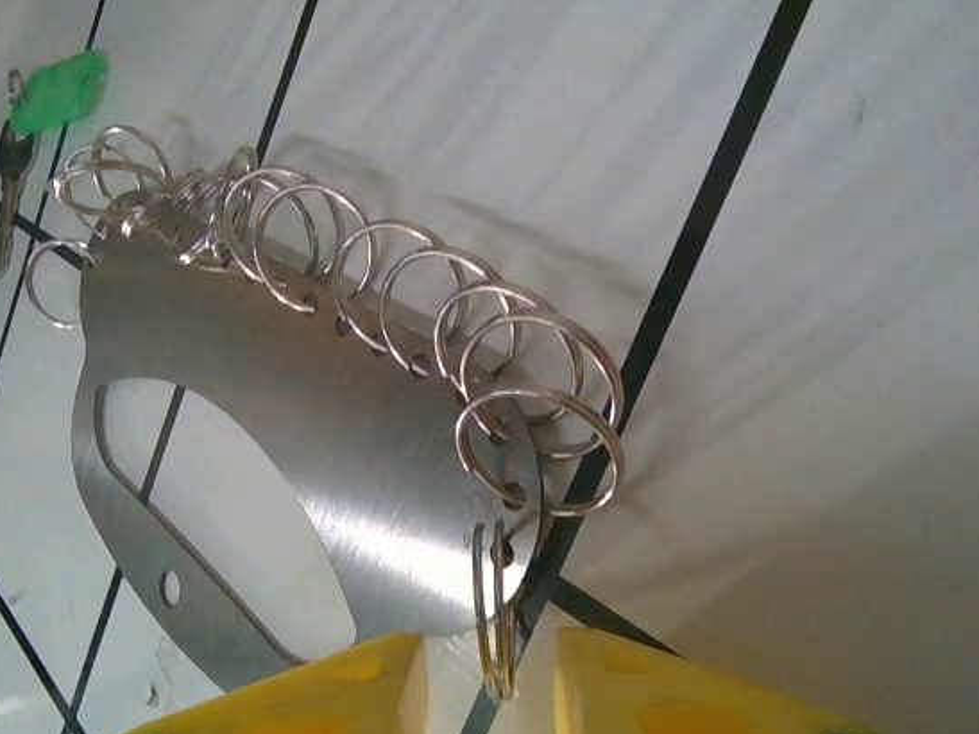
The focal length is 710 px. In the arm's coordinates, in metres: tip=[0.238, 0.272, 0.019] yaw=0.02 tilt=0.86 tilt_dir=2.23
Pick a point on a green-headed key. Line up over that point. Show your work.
Green-headed key: pixel (68, 83)
Spot straight below the gripper: (524, 658)
Gap right in the picture ≈ -0.142 m
Gap up in the picture ≈ 0.148 m
Picture right, in the arm's axes = (cos(yaw), sin(yaw)) = (cos(0.02), sin(0.02)) = (1.000, 0.020)
Picture up, in the arm's axes = (-sin(yaw), cos(yaw)) = (-0.020, 1.000)
Move = gap right * picture right + gap up * picture up = -0.142 * (1.000, 0.020) + 0.148 * (-0.020, 1.000) = (-0.145, 0.145) m
Target = tip + move = (0.238, 0.272) + (-0.145, 0.145) = (0.093, 0.417) m
Distance to move = sqrt((-0.145)^2 + 0.145^2) = 0.205 m
Lined up before moving (within 0.02 m)? 0.205 >= 0.02, so no
